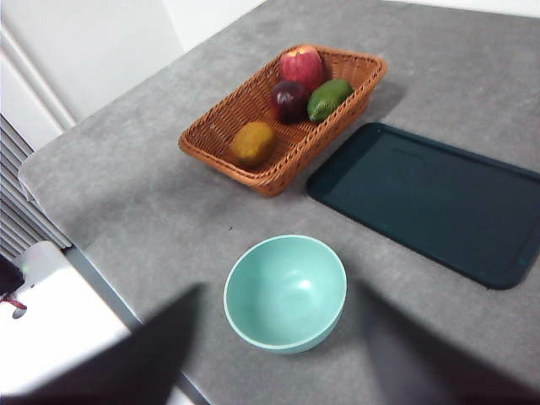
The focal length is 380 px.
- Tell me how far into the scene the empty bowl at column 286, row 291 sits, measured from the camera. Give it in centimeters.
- 41.3 centimeters.
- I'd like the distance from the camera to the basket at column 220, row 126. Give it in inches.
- 23.5 inches.
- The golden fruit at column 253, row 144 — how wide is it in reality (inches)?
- 2.6 inches.
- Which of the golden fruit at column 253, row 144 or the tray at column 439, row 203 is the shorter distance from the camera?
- The tray.
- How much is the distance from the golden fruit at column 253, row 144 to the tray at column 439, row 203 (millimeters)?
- 244 millimeters.
